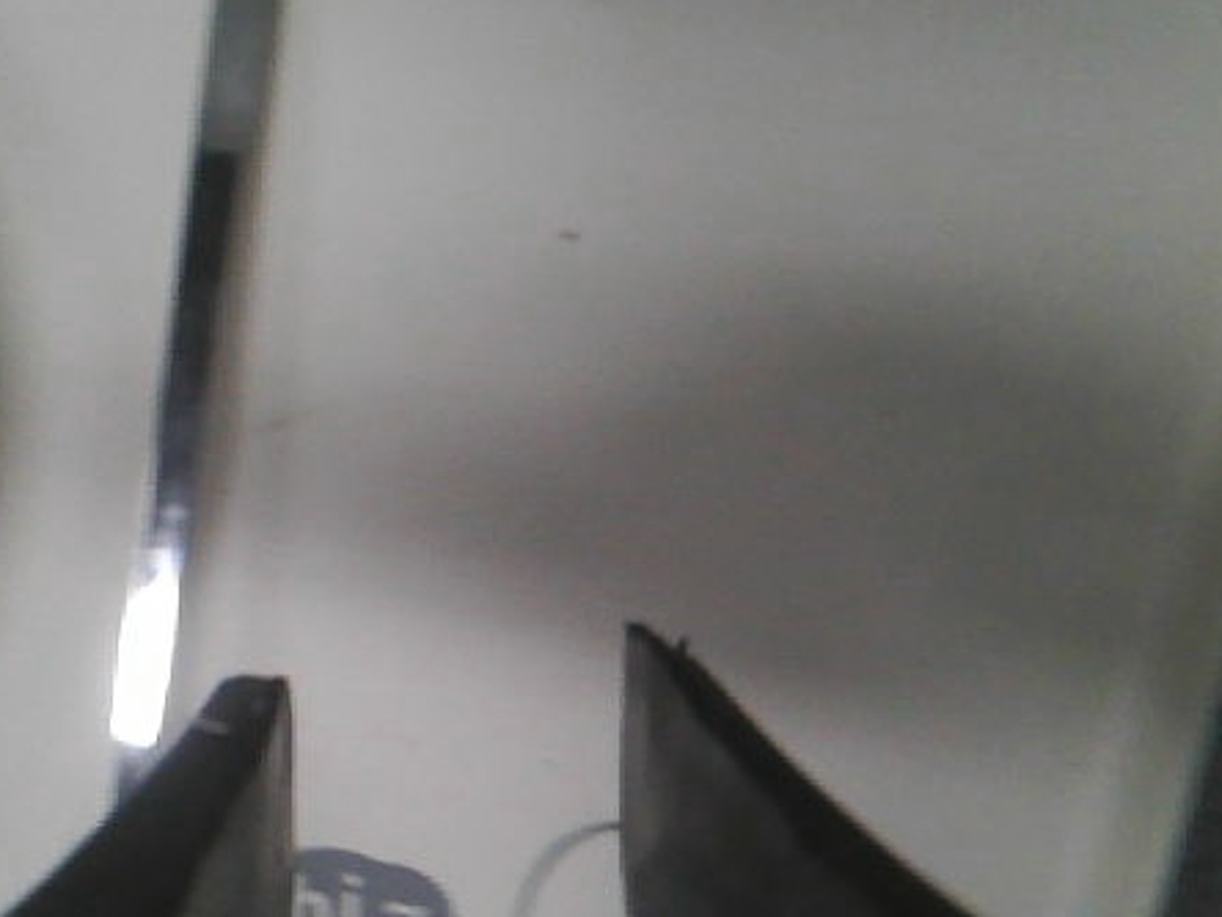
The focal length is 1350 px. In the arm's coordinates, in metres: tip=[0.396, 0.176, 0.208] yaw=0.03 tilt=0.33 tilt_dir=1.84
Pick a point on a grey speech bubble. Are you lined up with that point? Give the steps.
Grey speech bubble: pixel (359, 912)
Spot straight below the gripper: (516, 592)
Error right in the picture ≈ -0.024 m
Error up in the picture ≈ -0.049 m
Picture right, in the arm's axes = (cos(yaw), sin(yaw)) = (cos(0.03), sin(0.03)) = (1.000, 0.030)
Picture up, in the arm's axes = (-sin(yaw), cos(yaw)) = (-0.030, 1.000)
Move = error right · picture right + error up · picture up = -0.024 · (1.000, 0.030) + (-0.049) · (-0.030, 1.000) = (-0.023, -0.050) m
Goal = tip + move = (0.396, 0.176) + (-0.023, -0.050) = (0.373, 0.126) m
Distance to move = √((-0.023)² + (-0.050)²) = 0.055 m
Lined up (within 0.02 m)? 0.055 ≥ 0.02, so no
